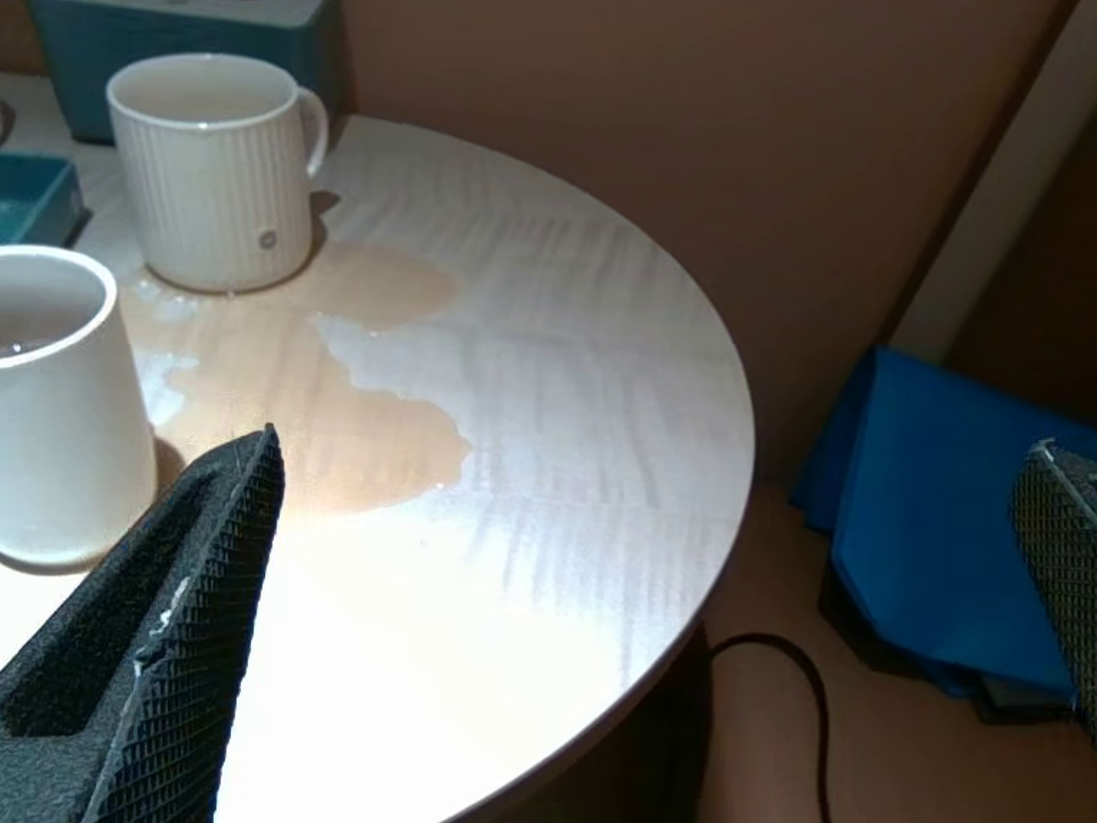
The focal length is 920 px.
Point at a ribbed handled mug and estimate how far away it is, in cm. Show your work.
Location: (214, 171)
Edge pixels: (209, 53), (243, 292)
Size in pixels = √((243 − 209)² + (292 − 53)²) = 241 px
Actual size ≈ 12.6 cm
Depth = focal length × actual size ÷ size in pixels = 920 × 12.6 ÷ 241 = 48.1 cm
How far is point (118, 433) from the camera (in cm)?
32.3
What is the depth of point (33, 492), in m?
0.310
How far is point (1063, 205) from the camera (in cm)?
69.4
